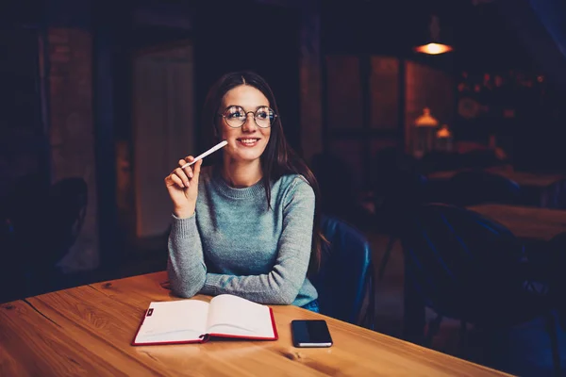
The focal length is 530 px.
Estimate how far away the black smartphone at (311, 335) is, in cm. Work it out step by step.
Opposite edges: (291, 333), (330, 333)
Actual size across the line of sight ≈ 8.9 cm
Size in the image = 330 − 291 = 39 px
Depth = focal length × actual size ÷ size in the image = 530 × 8.9 ÷ 39 = 120.9 cm
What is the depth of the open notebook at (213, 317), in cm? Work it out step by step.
Opposite edges: (140, 324), (274, 318)
Actual size across the line of sight ≈ 31.5 cm
Size in the image = √((274 − 140)² + (324 − 318)²) = 134 px
Depth = focal length × actual size ÷ size in the image = 530 × 31.5 ÷ 134 = 124.6 cm
